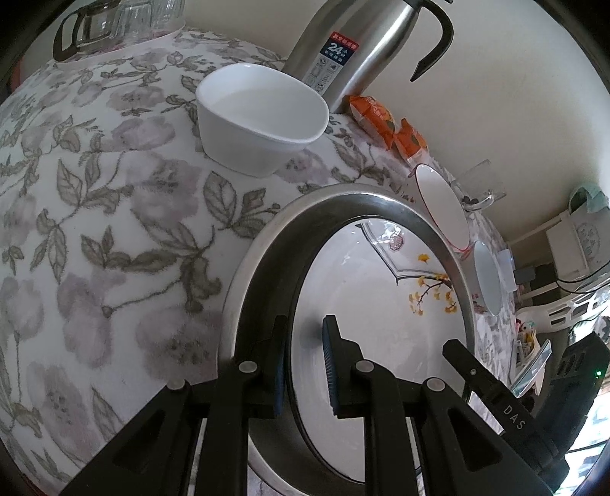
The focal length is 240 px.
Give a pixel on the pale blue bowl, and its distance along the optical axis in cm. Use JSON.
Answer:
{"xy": [488, 279], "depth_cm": 29.3}

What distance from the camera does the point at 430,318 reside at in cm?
18.3

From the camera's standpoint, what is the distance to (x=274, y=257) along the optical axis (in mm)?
112

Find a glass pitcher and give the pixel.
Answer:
(98, 27)

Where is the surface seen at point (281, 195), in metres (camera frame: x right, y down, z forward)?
(-0.020, -0.059, 0.201)

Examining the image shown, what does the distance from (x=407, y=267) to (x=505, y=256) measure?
1.724 ft

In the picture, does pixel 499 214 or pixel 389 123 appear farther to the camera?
pixel 499 214

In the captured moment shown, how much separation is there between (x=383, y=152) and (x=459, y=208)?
0.452ft

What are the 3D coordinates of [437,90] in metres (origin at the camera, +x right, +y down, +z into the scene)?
(0.268, -0.345, 0.319)

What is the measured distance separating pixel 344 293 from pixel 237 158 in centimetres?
13.1

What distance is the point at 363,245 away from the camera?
157mm

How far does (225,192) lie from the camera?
0.18m

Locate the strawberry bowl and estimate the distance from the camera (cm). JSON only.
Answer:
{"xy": [442, 206], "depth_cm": 26.8}

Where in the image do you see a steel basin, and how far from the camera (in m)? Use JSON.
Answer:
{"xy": [262, 282], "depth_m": 0.106}

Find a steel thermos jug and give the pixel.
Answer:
[355, 50]

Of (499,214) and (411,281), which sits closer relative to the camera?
(411,281)

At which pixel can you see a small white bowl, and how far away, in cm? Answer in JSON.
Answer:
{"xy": [259, 115], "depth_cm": 21.3}

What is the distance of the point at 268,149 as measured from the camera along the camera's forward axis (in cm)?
15.1

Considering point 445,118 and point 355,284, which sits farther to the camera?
point 445,118

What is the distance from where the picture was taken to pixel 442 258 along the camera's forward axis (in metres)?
0.18

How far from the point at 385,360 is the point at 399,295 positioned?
0.05m

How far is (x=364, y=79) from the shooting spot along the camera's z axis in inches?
9.50

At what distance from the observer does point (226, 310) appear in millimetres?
94
